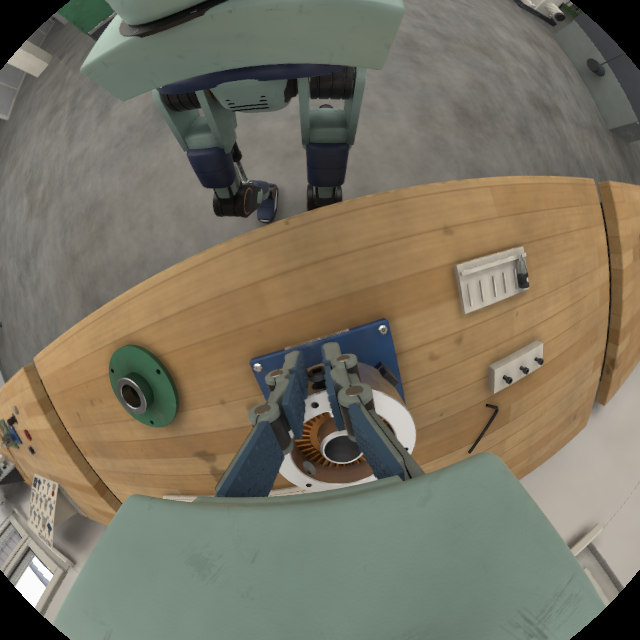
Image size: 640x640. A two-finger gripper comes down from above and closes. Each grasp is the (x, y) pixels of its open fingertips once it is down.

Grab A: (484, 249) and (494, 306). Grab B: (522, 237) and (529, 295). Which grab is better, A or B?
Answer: A

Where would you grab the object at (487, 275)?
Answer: [[488, 245], [498, 307]]

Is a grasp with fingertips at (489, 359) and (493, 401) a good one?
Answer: No

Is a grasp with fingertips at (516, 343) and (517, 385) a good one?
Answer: Yes

